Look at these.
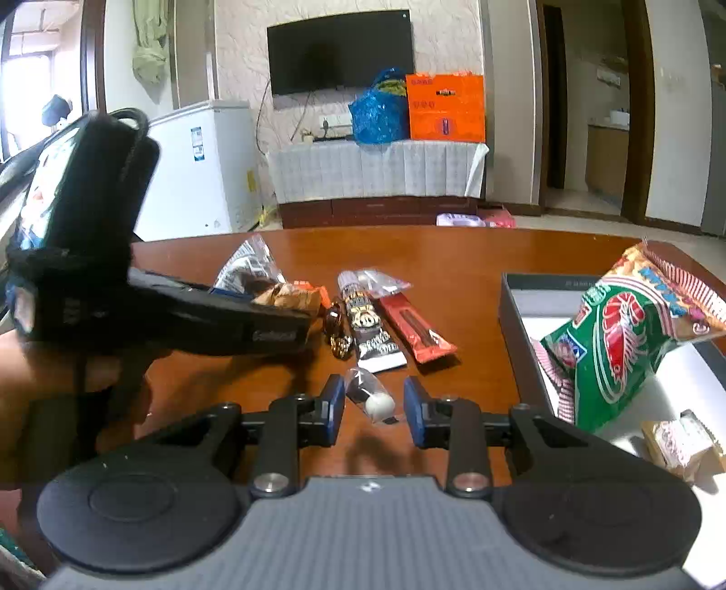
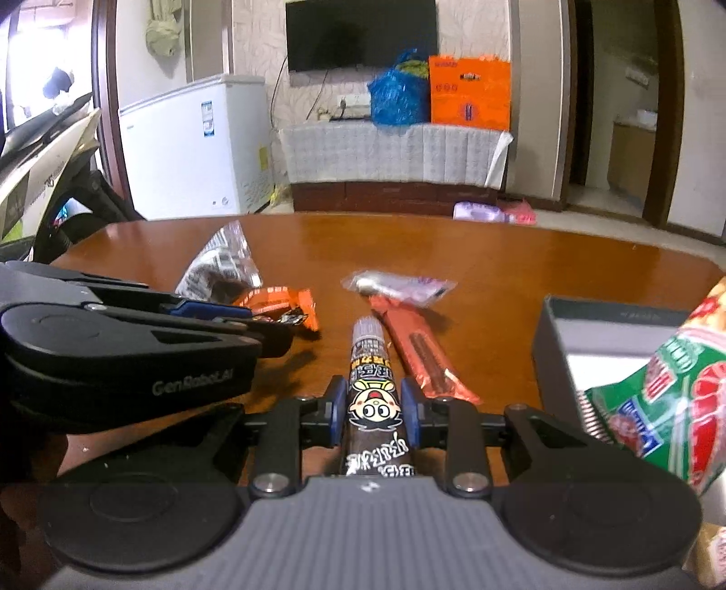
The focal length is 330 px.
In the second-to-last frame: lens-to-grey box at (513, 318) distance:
22 cm.
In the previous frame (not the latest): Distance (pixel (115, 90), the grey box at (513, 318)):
272 cm.
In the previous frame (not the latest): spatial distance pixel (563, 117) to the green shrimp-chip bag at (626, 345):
377 cm.
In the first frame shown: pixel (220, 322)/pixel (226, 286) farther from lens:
Pixel (226, 286).
